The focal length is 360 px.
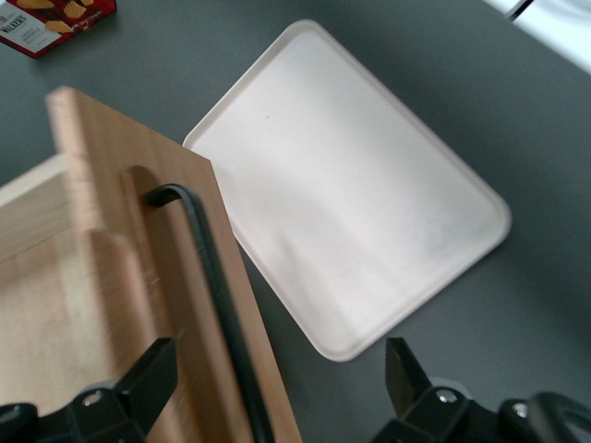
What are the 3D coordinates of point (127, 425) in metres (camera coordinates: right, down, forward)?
(-0.039, 0.046, 0.079)

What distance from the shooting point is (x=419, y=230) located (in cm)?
41.1

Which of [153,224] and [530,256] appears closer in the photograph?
[153,224]

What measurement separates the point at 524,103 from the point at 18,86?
2.763 ft

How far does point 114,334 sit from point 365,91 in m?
0.391

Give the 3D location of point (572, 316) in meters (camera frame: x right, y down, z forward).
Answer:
(0.278, 0.096, 0.360)

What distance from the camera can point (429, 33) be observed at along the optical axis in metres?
0.422

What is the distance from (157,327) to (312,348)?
0.308 m

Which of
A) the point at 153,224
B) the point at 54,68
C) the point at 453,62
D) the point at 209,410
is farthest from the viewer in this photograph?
the point at 54,68

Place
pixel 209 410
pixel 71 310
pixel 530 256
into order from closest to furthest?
pixel 209 410 → pixel 71 310 → pixel 530 256

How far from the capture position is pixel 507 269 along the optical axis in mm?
383

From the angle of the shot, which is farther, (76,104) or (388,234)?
(388,234)

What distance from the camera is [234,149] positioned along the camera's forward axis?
1.641ft

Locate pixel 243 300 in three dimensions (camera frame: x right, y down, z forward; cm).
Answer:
(-3.8, 5.3, 24.1)

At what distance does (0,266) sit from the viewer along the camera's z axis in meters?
0.322

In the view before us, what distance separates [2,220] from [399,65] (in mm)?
427

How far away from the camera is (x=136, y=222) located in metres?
0.186

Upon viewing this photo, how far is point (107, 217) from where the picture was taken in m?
0.171

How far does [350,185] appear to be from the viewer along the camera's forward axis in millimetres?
440

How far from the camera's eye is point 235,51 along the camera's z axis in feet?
1.678

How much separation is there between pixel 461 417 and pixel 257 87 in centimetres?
48.1

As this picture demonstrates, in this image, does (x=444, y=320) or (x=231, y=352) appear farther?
(x=444, y=320)

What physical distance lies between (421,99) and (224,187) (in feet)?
0.919
